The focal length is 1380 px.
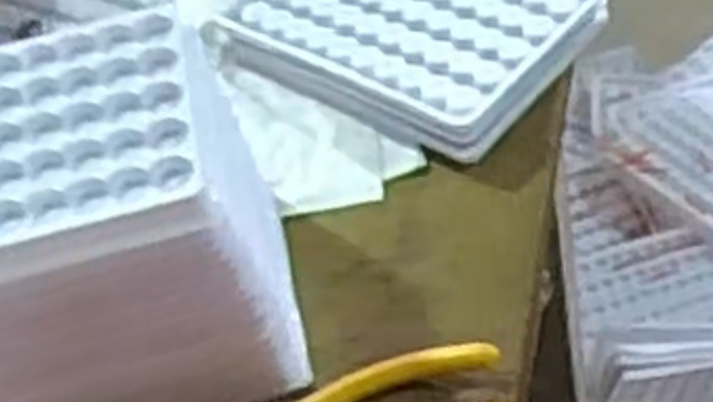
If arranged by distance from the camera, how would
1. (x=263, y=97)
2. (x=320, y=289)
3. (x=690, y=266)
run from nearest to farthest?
(x=320, y=289) → (x=263, y=97) → (x=690, y=266)

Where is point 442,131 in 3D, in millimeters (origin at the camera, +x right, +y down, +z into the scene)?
(31, -25, 490)

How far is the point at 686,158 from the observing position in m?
0.945

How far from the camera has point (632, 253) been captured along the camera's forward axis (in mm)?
929

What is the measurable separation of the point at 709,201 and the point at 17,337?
62.3 centimetres

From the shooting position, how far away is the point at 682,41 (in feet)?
5.294

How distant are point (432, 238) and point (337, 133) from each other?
6.2 cm

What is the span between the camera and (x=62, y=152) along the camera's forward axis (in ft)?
1.304

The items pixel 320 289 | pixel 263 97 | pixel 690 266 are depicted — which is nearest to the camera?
pixel 320 289

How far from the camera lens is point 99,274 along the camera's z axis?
1.257 ft

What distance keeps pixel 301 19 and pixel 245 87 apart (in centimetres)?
3.4

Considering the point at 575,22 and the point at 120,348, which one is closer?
the point at 120,348

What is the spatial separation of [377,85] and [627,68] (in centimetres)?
59.5

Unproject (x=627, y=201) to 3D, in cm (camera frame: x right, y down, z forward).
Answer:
(18.9, 0.0, 95.4)

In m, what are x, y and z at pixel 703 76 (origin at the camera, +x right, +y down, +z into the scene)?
(0.256, -0.092, 1.006)

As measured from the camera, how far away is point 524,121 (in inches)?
19.71

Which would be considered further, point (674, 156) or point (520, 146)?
point (674, 156)

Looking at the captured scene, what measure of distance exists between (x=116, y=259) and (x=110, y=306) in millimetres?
20

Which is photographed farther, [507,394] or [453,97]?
[453,97]

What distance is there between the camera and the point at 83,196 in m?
0.383

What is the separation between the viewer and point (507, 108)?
49.7 centimetres

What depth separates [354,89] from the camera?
1.686ft

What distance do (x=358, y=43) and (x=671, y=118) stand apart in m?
0.506
